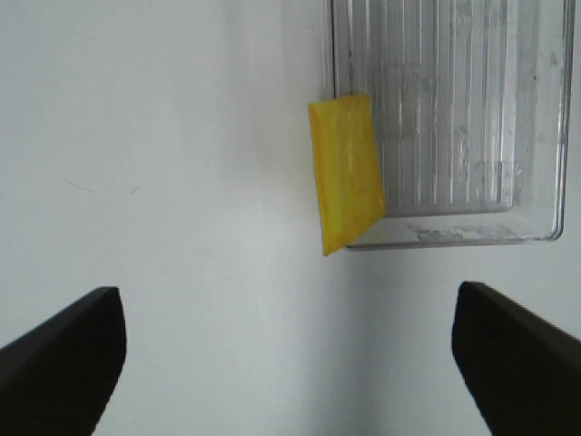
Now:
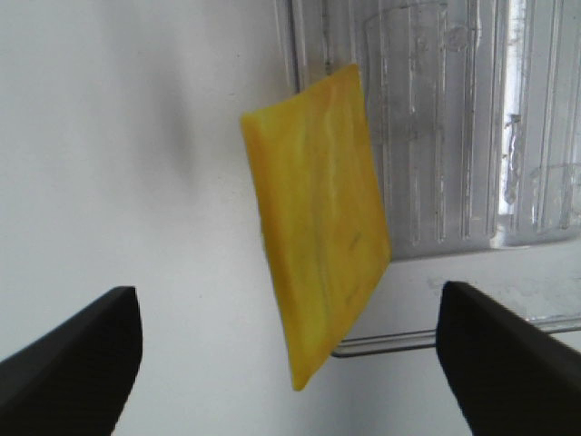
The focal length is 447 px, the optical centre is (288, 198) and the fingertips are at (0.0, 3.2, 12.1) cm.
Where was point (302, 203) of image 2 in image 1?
[334, 153]
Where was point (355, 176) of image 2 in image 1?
[363, 153]
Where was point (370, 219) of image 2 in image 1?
[371, 182]
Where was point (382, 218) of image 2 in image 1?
[380, 186]
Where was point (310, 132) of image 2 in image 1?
[340, 119]
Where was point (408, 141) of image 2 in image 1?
[397, 140]
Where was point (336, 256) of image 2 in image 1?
[349, 190]
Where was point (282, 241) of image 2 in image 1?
[323, 166]
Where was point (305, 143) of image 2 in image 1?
[337, 124]
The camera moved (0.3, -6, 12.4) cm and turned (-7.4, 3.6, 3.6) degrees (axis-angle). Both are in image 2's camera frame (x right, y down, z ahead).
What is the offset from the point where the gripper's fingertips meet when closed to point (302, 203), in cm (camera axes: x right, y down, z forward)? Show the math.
Same point in image 1: (334, 153)
Lens distortion: small
Corrected for the turn = (334, 153) rotated by (7.4, -3.6, -3.6) degrees = (302, 92)
Parallax in y = 92 − 203 = -111 px
Pixels from centre = 92 − 198 = -106 px
Depth = (focal length × move down − pixels from centre × move ahead) / parallax = (447 × (-6) − (-106) × 12.4) / (-111) = (-2682 − (-1314.4)) / (-111) = -1367.6 / (-111) = 12.3 cm
Right of the camera = (x − centre x) × depth / focal length = (302 − 288) × 12.3 / 447 = 0.4 cm
Down from the camera = (y − centre y) × depth / focal length = (203 − 198) × 12.3 / 447 = 0.1 cm
Offset = (right, down, depth) − fingertips = (0.4, 0.1, 12.3) − (0.0, 3.2, 12.1) = (0.4, -3.1, 0.2) cm
Would the fingertips close on that exact spot? no
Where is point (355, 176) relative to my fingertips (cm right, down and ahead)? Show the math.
Same point in image 1: (363, 153)
Lens distortion: small
Corrected for the turn = (363, 153) rotated by (7.4, -3.6, -3.6) degrees = (331, 90)
Parallax in y = 90 − 176 = -86 px
Pixels from centre = 90 − 198 = -108 px
Depth = (focal length × move down − pixels from centre × move ahead) / parallax = (447 × (-6) − (-108) × 12.4) / (-86) = (-2682 − (-1339.2)) / (-86) = -1342.8 / (-86) = 15.6 cm
Right of the camera = (x − centre x) × depth / focal length = (355 − 288) × 15.6 / 447 = 2.3 cm
Down from the camera = (y − centre y) × depth / focal length = (176 − 198) × 15.6 / 447 = -0.8 cm
Offset = (right, down, depth) − fingertips = (2.3, -0.8, 15.6) − (0.0, 3.2, 12.1) = (2.3, -4.0, 3.5) cm
Would the fingertips close on that exact spot? no
